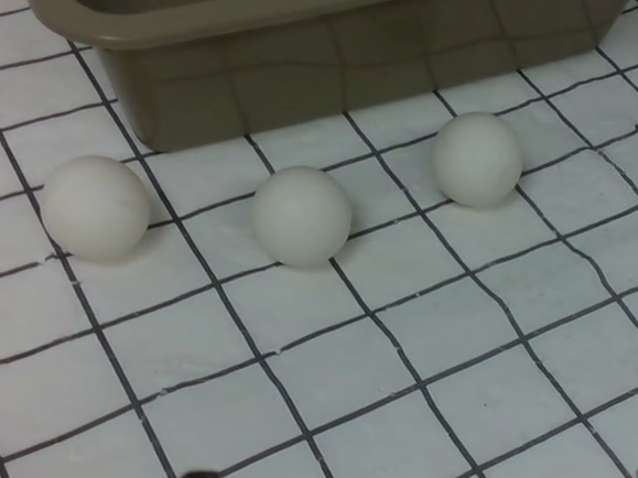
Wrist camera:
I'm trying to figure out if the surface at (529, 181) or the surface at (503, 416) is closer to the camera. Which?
surface at (503, 416)
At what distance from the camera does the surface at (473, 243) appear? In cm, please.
42.9
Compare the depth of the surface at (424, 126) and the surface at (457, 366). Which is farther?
surface at (424, 126)
